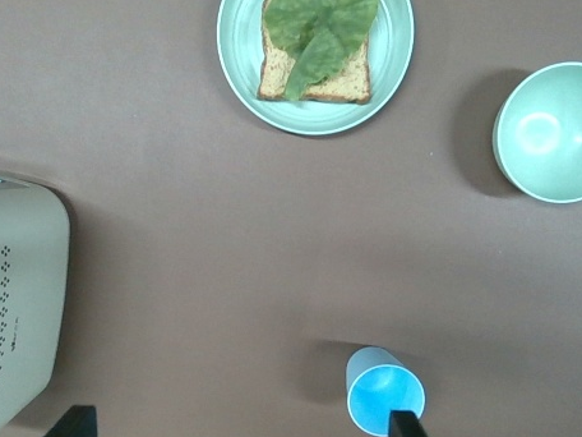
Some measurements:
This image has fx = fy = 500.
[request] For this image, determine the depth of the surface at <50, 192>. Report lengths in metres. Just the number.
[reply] 0.520
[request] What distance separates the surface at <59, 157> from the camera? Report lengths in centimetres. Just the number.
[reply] 54.0
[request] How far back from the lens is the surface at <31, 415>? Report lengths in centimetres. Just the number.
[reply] 56.3
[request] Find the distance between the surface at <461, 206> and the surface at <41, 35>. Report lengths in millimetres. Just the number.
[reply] 491
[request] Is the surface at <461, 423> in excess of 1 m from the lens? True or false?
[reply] False.
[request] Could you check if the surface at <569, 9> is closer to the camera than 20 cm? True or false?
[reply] False.
